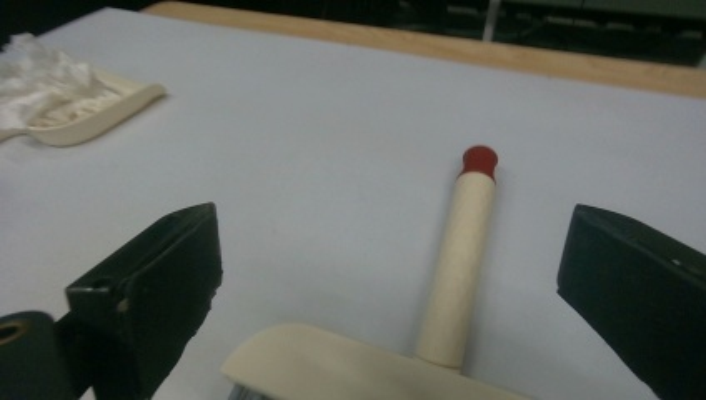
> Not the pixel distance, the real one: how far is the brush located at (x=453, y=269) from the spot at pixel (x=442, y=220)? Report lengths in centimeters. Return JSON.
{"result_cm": 4.2}
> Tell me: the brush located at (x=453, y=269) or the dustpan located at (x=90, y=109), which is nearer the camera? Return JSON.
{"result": "brush"}
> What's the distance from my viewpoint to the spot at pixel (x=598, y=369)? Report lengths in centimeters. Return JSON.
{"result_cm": 15.4}
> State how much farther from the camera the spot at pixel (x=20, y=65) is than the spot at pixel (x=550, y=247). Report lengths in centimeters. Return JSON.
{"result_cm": 9.4}
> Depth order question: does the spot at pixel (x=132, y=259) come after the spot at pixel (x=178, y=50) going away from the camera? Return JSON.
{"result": false}
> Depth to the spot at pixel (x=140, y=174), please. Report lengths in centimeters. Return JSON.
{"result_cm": 26.3}
